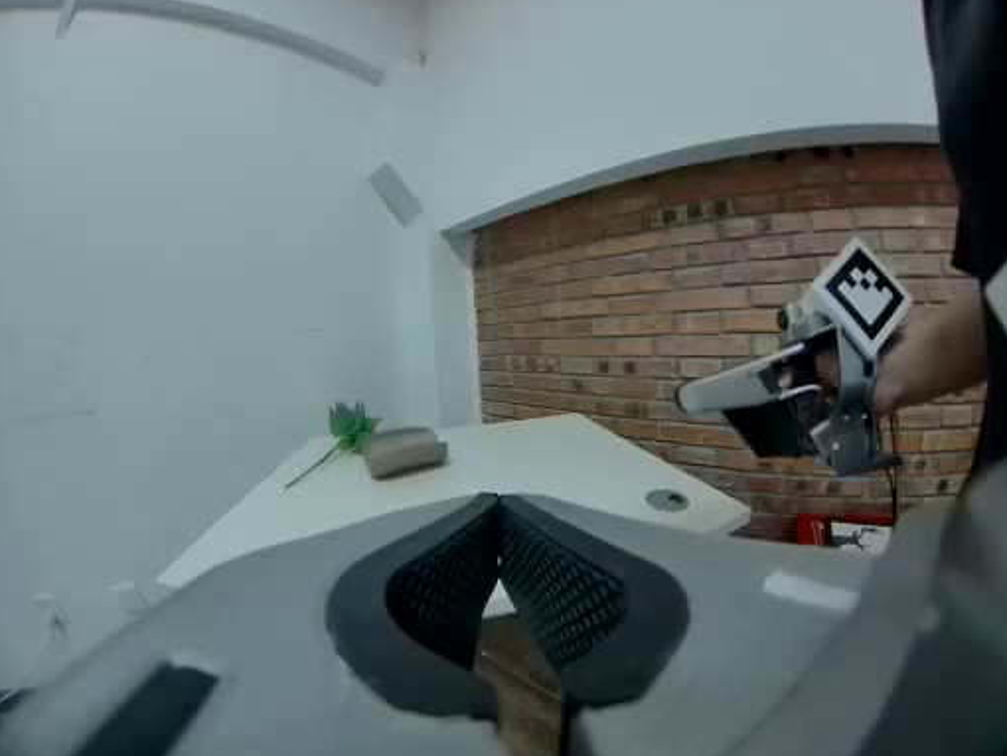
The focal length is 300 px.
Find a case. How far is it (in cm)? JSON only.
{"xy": [403, 451], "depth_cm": 53.6}
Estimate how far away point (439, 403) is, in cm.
104.5
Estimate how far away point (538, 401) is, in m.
1.003
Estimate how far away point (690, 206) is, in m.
0.660
